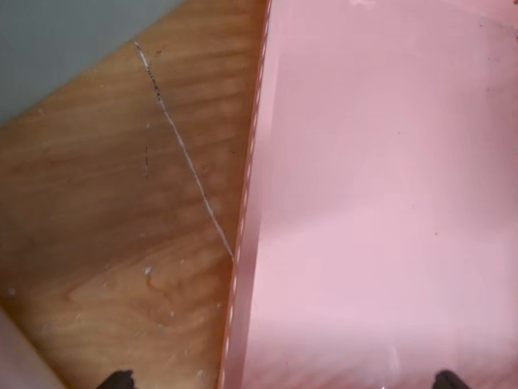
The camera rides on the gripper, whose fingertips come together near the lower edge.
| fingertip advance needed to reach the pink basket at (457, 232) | 0.144 m. |
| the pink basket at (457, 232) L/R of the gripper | Right. |
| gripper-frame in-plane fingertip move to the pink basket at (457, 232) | Right 0.131 m, then down 0.043 m. |
